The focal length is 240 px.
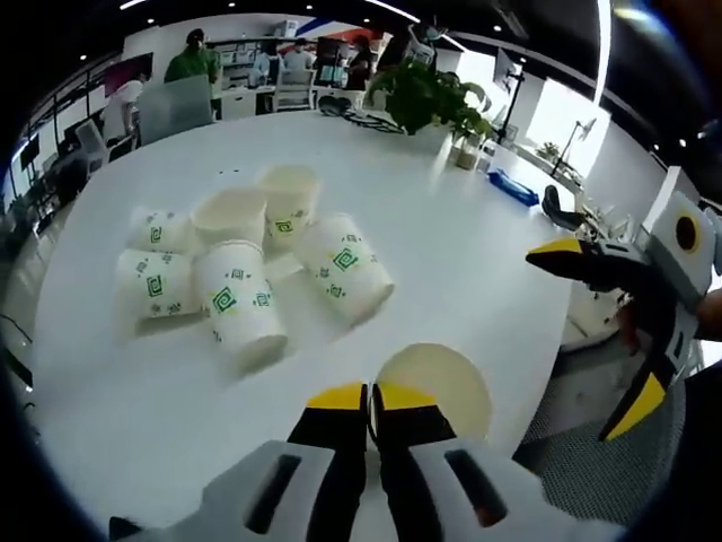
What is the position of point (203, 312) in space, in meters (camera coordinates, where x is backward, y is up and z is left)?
(-0.193, -0.042, 0.162)

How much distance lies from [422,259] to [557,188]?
4.608 ft

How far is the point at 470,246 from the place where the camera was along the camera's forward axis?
1.149ft

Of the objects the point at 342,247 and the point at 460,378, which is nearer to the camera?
the point at 460,378

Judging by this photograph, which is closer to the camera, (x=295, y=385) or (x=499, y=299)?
(x=295, y=385)

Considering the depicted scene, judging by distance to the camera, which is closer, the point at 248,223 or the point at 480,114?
the point at 248,223

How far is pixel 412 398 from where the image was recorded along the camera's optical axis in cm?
8.7

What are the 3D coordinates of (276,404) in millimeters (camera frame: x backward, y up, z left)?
(-156, -106, 71)

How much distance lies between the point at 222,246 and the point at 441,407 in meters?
0.18

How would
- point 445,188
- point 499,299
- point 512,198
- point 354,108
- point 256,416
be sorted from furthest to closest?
point 354,108 → point 512,198 → point 445,188 → point 499,299 → point 256,416

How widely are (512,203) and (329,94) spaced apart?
2.97m

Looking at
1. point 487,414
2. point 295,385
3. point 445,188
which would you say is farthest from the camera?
point 445,188

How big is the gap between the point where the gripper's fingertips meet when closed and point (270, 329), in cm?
6.9

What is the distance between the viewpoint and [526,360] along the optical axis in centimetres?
22.0

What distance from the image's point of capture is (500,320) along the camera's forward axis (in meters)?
0.26

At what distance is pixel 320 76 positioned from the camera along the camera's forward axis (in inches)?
110.22

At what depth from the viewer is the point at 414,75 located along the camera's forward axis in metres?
0.49

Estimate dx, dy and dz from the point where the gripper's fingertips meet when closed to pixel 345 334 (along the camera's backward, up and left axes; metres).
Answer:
(-0.089, -0.009, 0.017)

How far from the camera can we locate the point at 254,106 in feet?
6.47

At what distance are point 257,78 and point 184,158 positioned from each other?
170.64 inches

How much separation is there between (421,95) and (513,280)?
52.5cm

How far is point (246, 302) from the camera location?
15.0cm

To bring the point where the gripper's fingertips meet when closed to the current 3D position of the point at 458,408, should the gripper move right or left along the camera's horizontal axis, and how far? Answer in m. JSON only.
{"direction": "right", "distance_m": 0.050}

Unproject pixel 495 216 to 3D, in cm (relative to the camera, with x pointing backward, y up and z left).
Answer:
(-45.7, 11.8, -28.2)

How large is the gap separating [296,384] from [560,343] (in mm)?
340

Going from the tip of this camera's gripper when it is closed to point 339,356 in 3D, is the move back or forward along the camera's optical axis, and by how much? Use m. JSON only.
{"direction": "forward", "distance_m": 0.073}

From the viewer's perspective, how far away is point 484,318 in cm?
25.4
